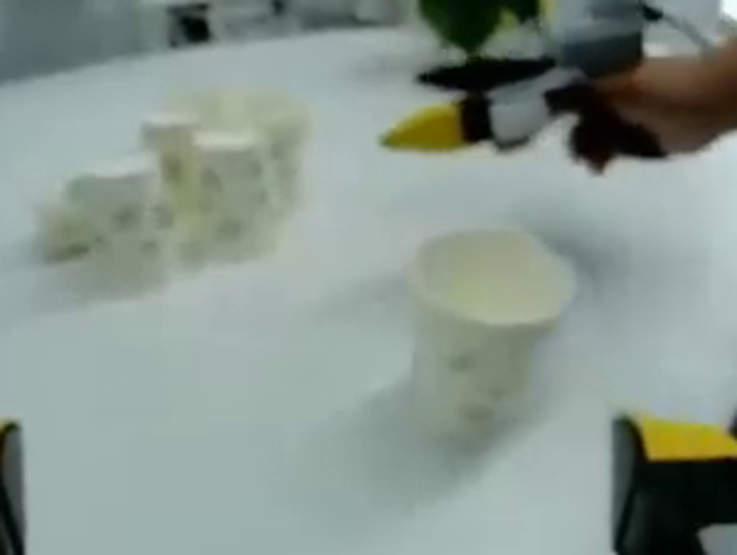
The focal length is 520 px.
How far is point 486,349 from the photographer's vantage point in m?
0.201

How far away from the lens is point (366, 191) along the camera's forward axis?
1.526ft

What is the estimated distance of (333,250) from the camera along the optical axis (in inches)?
15.02

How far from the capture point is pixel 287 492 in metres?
0.215

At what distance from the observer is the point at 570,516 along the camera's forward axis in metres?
0.206

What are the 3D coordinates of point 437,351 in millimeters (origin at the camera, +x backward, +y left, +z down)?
(-221, -29, 32)

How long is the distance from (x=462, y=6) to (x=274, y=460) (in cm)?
74.1

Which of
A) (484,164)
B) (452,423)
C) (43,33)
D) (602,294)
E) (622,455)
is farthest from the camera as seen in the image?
(43,33)

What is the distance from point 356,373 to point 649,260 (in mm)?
265

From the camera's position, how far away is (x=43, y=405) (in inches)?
9.18

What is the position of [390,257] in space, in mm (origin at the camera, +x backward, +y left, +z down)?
(-376, -16, -14)

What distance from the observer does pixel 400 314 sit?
32.3 centimetres

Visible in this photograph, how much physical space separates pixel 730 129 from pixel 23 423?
17.49 inches

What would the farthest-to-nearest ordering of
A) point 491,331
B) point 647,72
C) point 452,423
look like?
point 647,72 → point 452,423 → point 491,331

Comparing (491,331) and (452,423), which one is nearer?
(491,331)

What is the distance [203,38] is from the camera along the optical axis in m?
2.553

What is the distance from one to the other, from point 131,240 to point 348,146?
30.9 cm

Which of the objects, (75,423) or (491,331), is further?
(75,423)

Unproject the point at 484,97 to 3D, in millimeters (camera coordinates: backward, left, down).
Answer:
(-289, -70, -102)

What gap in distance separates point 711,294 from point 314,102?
56.5 centimetres

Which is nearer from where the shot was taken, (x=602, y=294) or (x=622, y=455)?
(x=622, y=455)

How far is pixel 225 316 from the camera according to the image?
0.311 m
